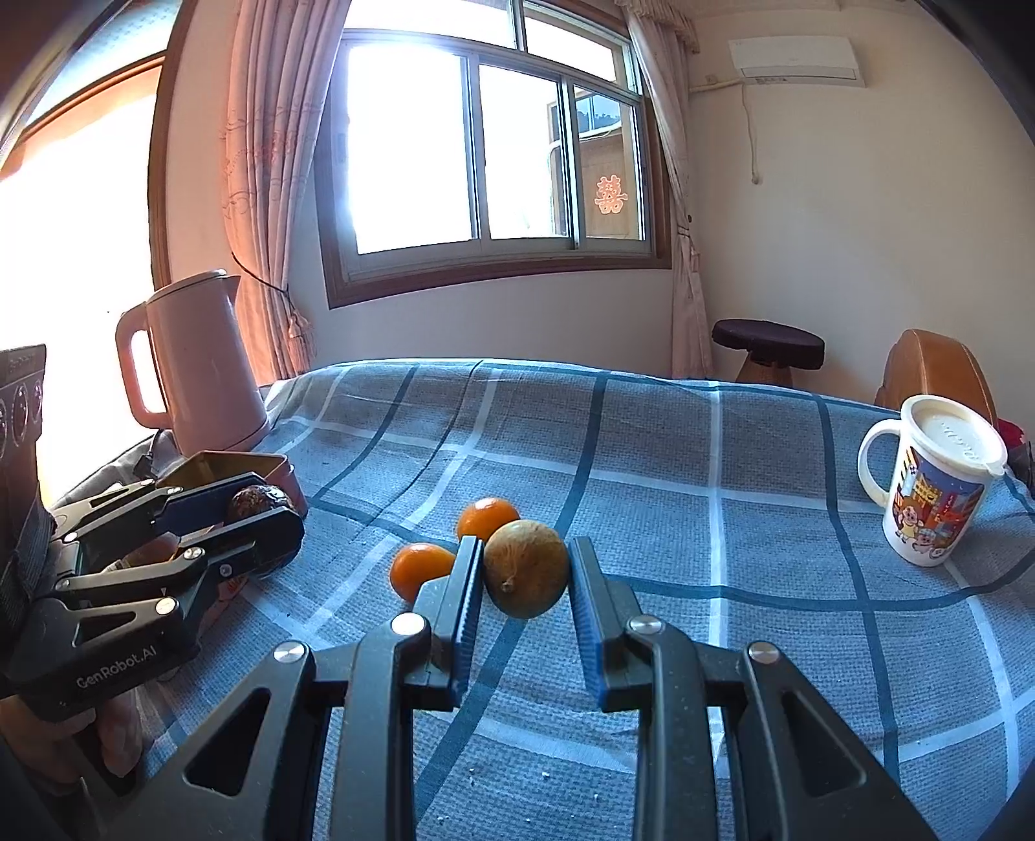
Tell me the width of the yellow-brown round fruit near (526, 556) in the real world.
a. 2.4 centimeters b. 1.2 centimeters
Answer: a
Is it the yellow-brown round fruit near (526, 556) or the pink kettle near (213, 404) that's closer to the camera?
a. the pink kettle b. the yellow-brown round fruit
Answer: b
